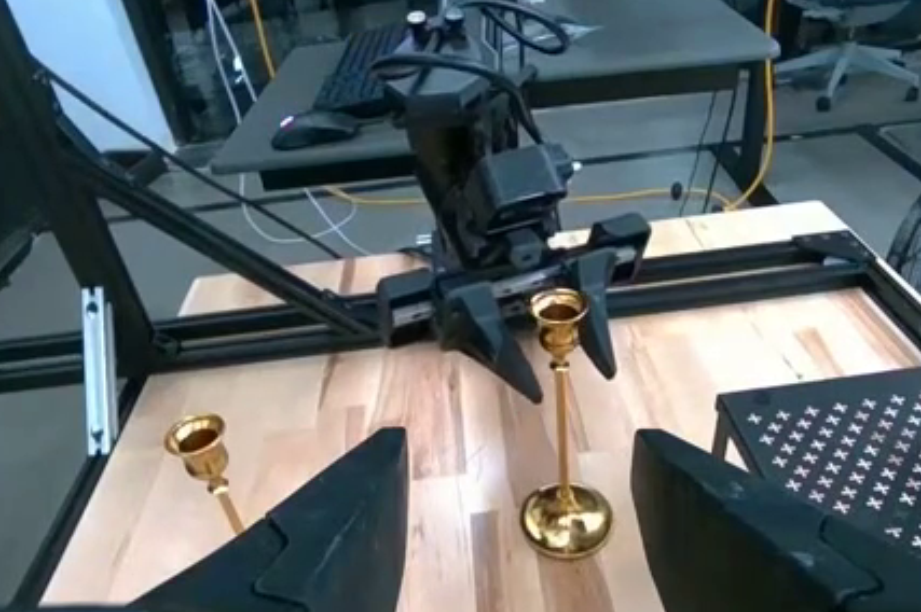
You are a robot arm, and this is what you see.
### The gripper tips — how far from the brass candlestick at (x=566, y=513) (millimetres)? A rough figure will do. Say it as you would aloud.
Four hundred thirteen millimetres

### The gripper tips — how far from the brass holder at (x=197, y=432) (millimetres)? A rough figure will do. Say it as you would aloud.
Three hundred twenty-six millimetres

